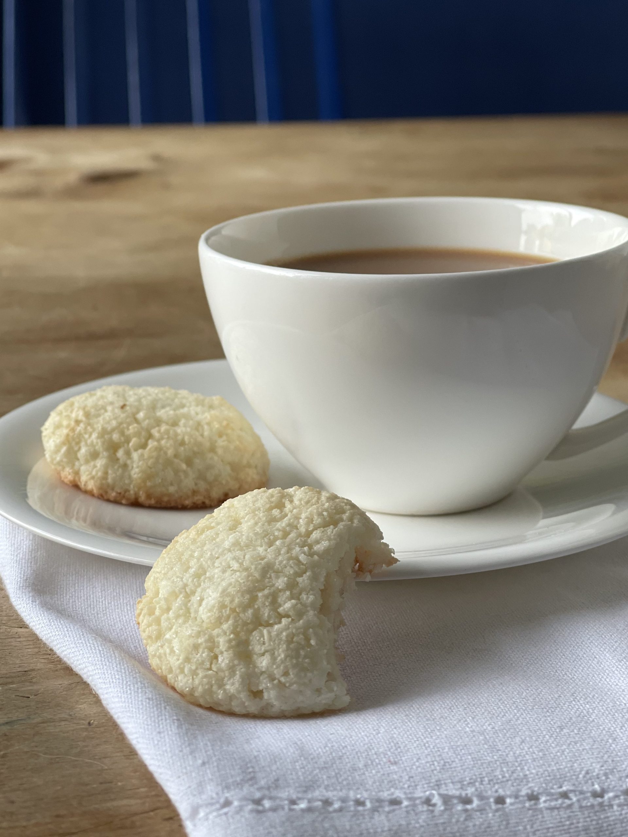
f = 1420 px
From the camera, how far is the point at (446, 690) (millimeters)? 266 millimeters.
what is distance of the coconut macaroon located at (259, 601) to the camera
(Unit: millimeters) 260 millimeters.
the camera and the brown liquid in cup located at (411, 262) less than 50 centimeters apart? Yes.
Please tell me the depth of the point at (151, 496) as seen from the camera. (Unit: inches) 12.8 inches.
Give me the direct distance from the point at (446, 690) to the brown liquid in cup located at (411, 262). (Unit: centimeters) 14.5 centimeters.
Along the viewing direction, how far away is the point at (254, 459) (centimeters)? 33.5 centimeters.
